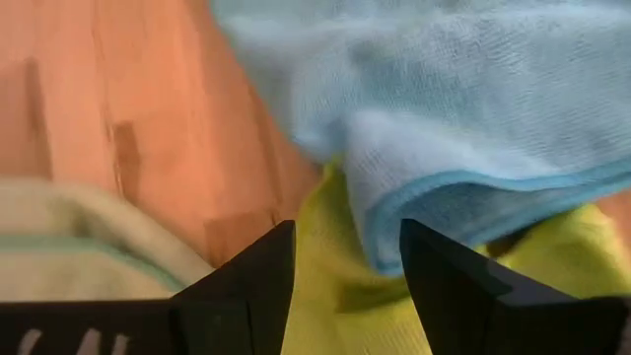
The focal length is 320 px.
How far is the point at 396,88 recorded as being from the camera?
129 mm

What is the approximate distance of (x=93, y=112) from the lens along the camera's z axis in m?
0.179

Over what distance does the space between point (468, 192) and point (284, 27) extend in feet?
0.383

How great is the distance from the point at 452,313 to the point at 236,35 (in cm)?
15.7

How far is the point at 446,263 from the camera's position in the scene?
0.074m

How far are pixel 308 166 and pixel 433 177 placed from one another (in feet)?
0.208

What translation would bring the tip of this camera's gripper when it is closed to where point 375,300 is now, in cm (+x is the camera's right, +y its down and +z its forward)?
(1.1, 3.0, 1.8)

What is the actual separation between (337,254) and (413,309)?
35 mm

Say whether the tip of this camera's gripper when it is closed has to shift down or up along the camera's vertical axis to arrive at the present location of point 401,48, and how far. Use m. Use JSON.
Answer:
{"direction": "up", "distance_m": 0.070}

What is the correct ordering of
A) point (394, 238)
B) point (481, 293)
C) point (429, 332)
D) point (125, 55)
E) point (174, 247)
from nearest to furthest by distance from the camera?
point (481, 293) < point (429, 332) < point (394, 238) < point (174, 247) < point (125, 55)

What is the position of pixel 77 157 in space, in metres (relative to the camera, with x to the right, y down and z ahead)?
(-0.137, -0.012, 0.178)

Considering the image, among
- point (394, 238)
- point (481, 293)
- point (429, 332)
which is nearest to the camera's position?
point (481, 293)

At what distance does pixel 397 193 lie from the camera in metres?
0.104

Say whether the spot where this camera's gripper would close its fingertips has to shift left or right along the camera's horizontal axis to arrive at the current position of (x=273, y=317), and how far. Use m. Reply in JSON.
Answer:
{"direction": "left", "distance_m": 0.022}

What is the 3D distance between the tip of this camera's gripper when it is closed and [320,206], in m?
0.028

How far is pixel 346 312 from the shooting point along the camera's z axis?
0.131 meters

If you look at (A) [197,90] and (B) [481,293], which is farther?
(A) [197,90]

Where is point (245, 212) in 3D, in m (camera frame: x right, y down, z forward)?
(-0.037, 0.017, 0.155)

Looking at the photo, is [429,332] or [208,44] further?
[208,44]

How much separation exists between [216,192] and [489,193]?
121 millimetres

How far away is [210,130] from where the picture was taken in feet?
0.534

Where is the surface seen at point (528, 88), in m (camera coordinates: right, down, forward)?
(0.079, -0.034, 0.120)

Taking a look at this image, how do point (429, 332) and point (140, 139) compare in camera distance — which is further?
point (140, 139)

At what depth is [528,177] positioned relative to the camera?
112 millimetres

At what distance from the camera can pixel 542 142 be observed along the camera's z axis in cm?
11.8

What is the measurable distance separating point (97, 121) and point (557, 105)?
0.222 metres

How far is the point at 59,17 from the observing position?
0.622 ft
